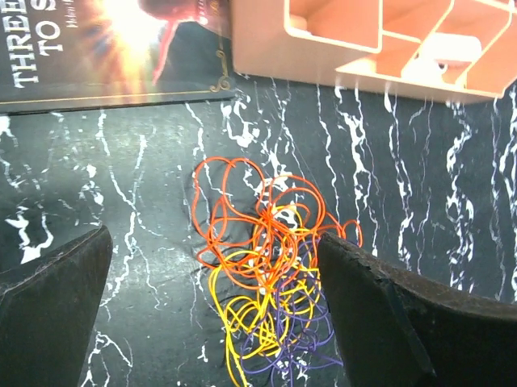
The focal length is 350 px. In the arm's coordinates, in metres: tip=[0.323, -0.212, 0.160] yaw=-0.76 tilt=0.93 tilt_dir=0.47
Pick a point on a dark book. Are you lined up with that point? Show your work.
Dark book: pixel (31, 56)
Going straight down, the gripper lands at: (140, 215)
Error right in the image ≈ -0.078 m
Error up in the image ≈ 0.112 m
Image right, in the arm's axes = (cos(yaw), sin(yaw)) = (cos(-0.76), sin(-0.76)) = (0.725, -0.689)
Image up, in the arm's axes = (-sin(yaw), cos(yaw)) = (0.689, 0.725)
Move = error right * image right + error up * image up = -0.078 * (0.725, -0.689) + 0.112 * (0.689, 0.725) = (0.021, 0.135) m
New position = tip + move = (0.323, -0.212) + (0.021, 0.135) = (0.344, -0.077) m
Distance to move = sqrt(0.021^2 + 0.135^2) = 0.137 m
Lined up (within 0.02 m)? 0.137 >= 0.02, so no
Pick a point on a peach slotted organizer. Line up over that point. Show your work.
Peach slotted organizer: pixel (438, 50)
Going straight down, the gripper lands at: (140, 215)
Error right in the image ≈ 0.264 m
Error up in the image ≈ 0.153 m
Image right, in the arm's axes = (cos(yaw), sin(yaw)) = (cos(-0.76), sin(-0.76)) = (0.725, -0.689)
Image up, in the arm's axes = (-sin(yaw), cos(yaw)) = (0.689, 0.725)
Move = error right * image right + error up * image up = 0.264 * (0.725, -0.689) + 0.153 * (0.689, 0.725) = (0.297, -0.071) m
New position = tip + move = (0.323, -0.212) + (0.297, -0.071) = (0.620, -0.283) m
Distance to move = sqrt(0.297^2 + (-0.071)^2) = 0.305 m
Lined up before the move (within 0.02 m)? 0.305 >= 0.02, so no
